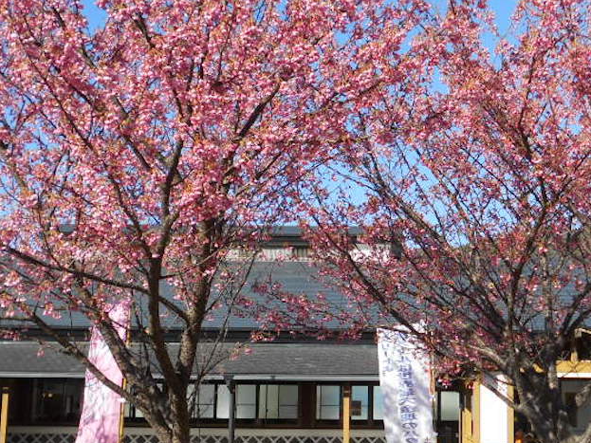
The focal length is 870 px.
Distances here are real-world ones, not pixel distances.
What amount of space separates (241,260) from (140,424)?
555 inches

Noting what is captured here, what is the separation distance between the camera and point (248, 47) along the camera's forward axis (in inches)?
290

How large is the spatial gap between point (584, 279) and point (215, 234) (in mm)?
4985

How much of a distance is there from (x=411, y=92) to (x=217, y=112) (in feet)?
9.61

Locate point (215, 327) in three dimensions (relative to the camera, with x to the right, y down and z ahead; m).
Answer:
(-2.19, 2.97, 24.74)

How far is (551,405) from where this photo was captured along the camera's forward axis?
9087mm

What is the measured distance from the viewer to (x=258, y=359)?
926 inches

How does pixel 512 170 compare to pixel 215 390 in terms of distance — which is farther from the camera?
pixel 215 390

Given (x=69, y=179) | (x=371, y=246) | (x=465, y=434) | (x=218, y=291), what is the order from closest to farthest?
(x=69, y=179)
(x=371, y=246)
(x=218, y=291)
(x=465, y=434)

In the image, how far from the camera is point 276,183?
8.82m

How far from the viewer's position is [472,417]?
20403mm

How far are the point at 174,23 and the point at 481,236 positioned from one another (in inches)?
165

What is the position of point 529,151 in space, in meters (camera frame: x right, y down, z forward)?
(2.41, -0.73, 8.83)

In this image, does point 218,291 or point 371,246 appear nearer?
point 371,246

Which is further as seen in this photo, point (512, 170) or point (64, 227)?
point (64, 227)

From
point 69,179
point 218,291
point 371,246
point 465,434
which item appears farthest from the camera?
point 465,434

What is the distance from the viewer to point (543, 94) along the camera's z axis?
899cm

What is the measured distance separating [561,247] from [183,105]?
15.1ft

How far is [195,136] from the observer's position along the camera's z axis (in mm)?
7115

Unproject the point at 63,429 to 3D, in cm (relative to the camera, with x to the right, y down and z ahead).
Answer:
(-626, 565, 2453)

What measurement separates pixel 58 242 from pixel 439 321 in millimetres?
4625

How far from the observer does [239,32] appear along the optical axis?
7.44 metres

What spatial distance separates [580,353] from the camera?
2068 cm
